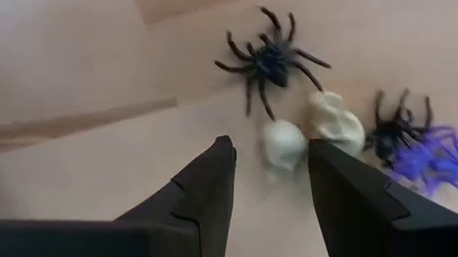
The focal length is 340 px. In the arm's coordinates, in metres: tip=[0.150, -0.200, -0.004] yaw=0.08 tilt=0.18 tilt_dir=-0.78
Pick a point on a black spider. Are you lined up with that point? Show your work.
Black spider: at (268, 64)
Where the gripper would land: (273, 149)
Gap right in the image ≈ -0.003 m
Gap up in the image ≈ 0.029 m
Image right, in the arm's axes = (cos(yaw), sin(yaw)) = (cos(0.08), sin(0.08)) = (0.997, 0.080)
Image up, in the arm's axes = (-sin(yaw), cos(yaw)) = (-0.080, 0.997)
Move = gap right · image right + gap up · image up = -0.003 · (0.997, 0.080) + 0.029 · (-0.080, 0.997) = (-0.005, 0.029) m
Goal = tip + move = (0.150, -0.200) + (-0.005, 0.029) = (0.145, -0.171) m
Length of the move = √((-0.005)² + 0.029²) = 0.029 m
Lined up (within 0.02 m)? 0.029 ≥ 0.02, so no
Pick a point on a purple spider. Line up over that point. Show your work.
Purple spider: at (445, 158)
Where the gripper would land: (273, 149)
Gap right in the image ≈ 0.069 m
Gap up in the image ≈ -0.015 m
Image right, in the arm's axes = (cos(yaw), sin(yaw)) = (cos(0.08), sin(0.08)) = (0.997, 0.080)
Image up, in the arm's axes = (-sin(yaw), cos(yaw)) = (-0.080, 0.997)
Move = gap right · image right + gap up · image up = 0.069 · (0.997, 0.080) + (-0.015) · (-0.080, 0.997) = (0.070, -0.009) m
Goal = tip + move = (0.150, -0.200) + (0.070, -0.009) = (0.220, -0.209) m
Length of the move = √(0.070² + (-0.009)²) = 0.071 m
Lined up before moving (within 0.02 m)? 0.071 ≥ 0.02, so no
